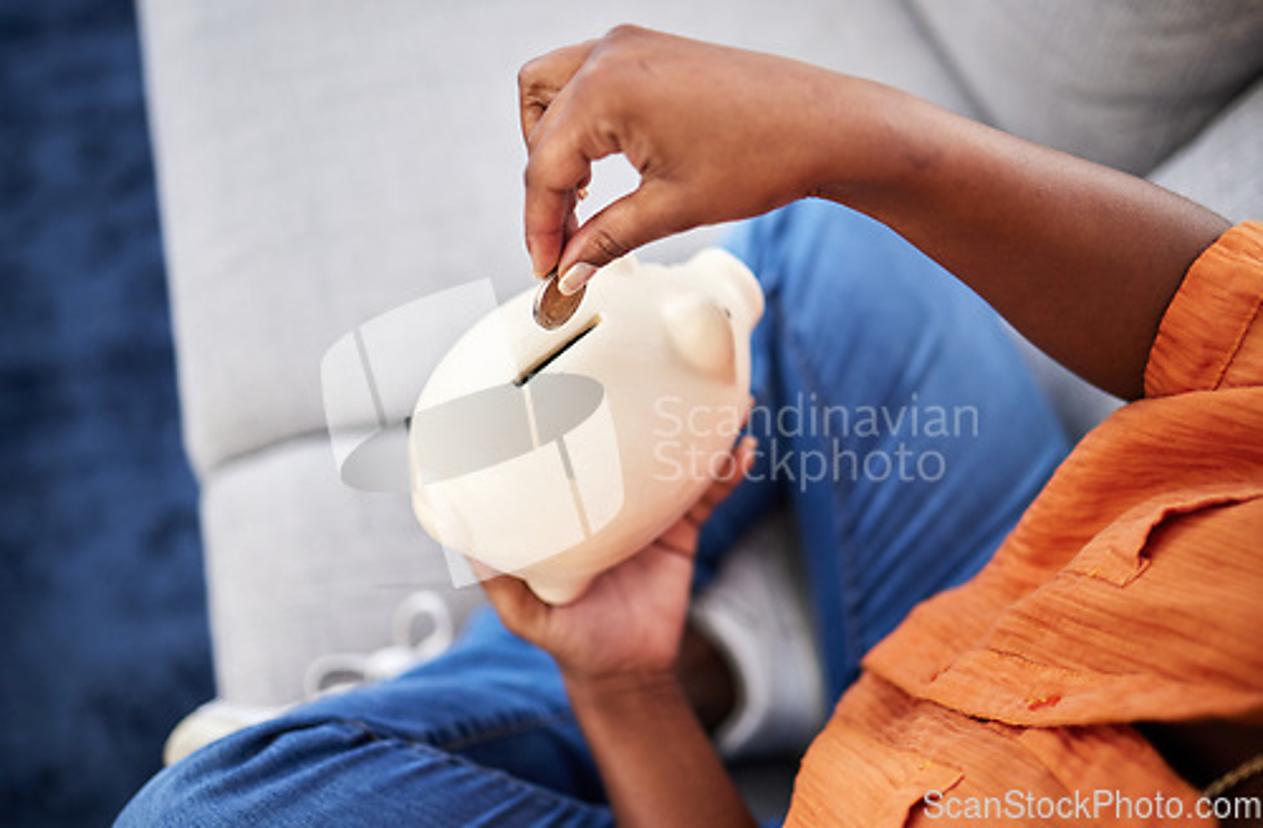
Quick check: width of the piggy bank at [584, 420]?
10.5 cm
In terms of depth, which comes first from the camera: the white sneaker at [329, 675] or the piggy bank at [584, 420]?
the piggy bank
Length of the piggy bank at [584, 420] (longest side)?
15.5 cm
